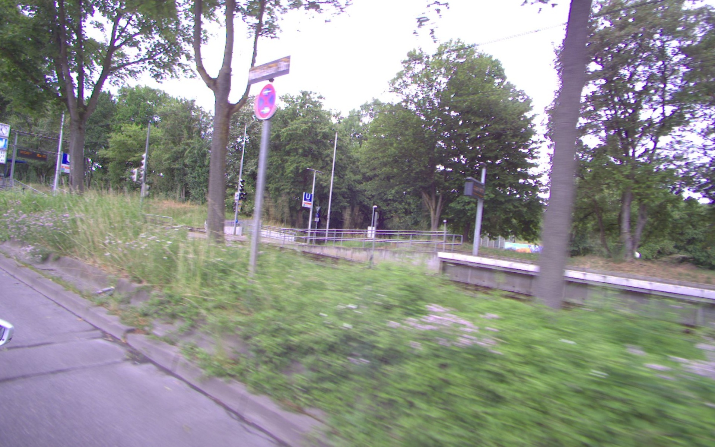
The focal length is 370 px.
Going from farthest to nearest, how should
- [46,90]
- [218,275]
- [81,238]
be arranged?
1. [46,90]
2. [81,238]
3. [218,275]

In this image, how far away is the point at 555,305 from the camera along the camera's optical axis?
395 cm

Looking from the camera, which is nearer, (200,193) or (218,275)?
(218,275)

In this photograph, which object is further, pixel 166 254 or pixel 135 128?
pixel 135 128

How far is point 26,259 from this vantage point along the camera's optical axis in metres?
6.54

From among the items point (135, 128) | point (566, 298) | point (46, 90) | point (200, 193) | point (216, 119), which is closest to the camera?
point (566, 298)

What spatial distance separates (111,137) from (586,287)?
4928 centimetres

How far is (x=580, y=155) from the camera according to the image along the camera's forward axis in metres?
3.94

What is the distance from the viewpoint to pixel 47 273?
5.95 m

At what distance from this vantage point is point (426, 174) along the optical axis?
69.7 ft

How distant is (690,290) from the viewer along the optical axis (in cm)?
1105

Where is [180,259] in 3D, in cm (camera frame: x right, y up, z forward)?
(-249, -35, 511)

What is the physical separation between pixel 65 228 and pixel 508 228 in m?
23.7

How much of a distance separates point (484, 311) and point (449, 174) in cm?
1926

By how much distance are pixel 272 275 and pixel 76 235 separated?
5.03 m

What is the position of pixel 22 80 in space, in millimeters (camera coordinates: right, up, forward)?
(-9632, 4219, 10510)

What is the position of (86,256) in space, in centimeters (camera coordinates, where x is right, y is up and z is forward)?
(-444, -36, 598)

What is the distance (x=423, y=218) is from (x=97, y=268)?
63.6ft

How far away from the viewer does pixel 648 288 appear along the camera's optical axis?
11.6 m

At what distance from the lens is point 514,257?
17.0 metres

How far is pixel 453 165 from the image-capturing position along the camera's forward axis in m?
24.3

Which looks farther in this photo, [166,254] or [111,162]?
[111,162]

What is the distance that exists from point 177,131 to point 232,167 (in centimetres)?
664
